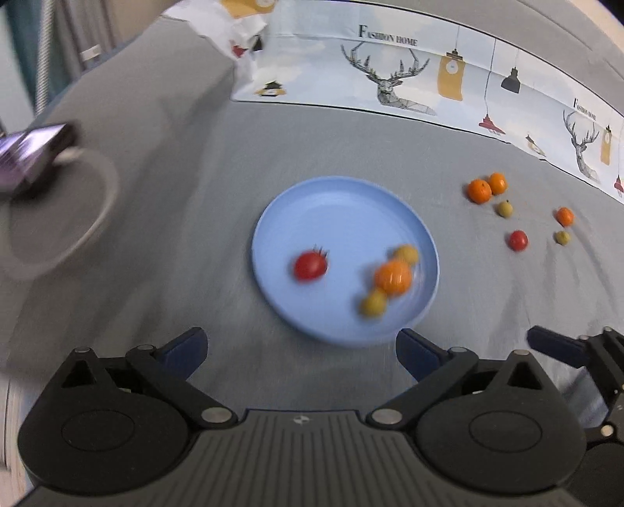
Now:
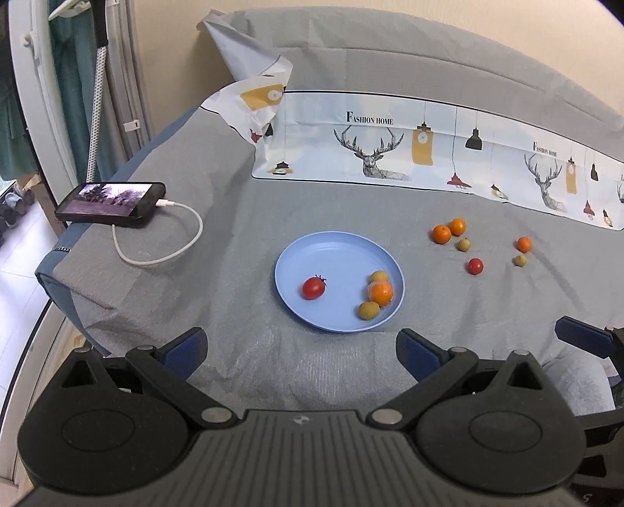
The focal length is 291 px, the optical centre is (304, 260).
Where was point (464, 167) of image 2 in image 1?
[497, 110]
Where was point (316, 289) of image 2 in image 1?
[314, 270]
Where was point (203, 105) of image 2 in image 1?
[168, 14]
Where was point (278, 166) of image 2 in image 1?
[267, 86]
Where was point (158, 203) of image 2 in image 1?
[58, 158]
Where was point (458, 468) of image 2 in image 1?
on the gripper
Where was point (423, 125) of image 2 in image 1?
[454, 52]
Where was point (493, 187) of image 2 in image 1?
[528, 139]
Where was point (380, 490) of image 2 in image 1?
on the gripper
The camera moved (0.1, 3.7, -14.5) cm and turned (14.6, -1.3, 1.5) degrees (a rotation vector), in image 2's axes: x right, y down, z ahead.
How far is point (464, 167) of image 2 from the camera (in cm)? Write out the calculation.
In image 1: (497, 110)
Lens distortion: too large to triangulate
Depth ~ 71.1 cm
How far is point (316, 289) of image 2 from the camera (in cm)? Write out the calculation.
In image 1: (314, 270)
Lens distortion: small
Without the rotation = (314, 270) rotated by (-14.6, 1.3, -1.5) degrees = (322, 346)
Shift in y = 346 - 289 = 57 px
Pixels from centre = 346 - 260 = 86 px
Depth = (focal length * move down - pixels from centre * move ahead) / shift = (291 * 3.7 - 86 * (-14.5)) / 57 = (1076.7 - (-1247)) / 57 = 2323.7 / 57 = 40.8 cm
